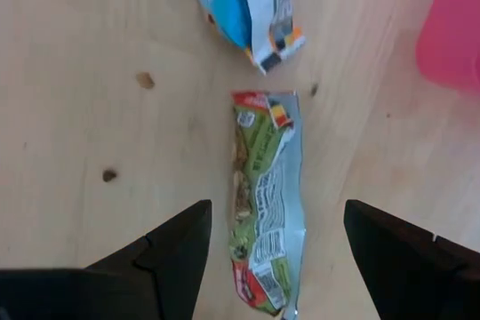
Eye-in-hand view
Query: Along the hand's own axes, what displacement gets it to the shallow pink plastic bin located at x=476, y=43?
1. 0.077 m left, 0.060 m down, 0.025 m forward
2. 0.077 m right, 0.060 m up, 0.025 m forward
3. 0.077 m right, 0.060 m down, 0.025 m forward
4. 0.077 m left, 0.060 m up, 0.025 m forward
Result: 2
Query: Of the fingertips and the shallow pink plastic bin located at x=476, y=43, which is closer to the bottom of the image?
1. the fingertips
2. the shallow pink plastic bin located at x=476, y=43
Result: 1
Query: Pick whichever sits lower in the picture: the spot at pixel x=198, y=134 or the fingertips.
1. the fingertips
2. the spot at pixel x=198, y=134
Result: 1
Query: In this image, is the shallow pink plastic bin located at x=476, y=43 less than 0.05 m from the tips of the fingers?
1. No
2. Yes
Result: 1
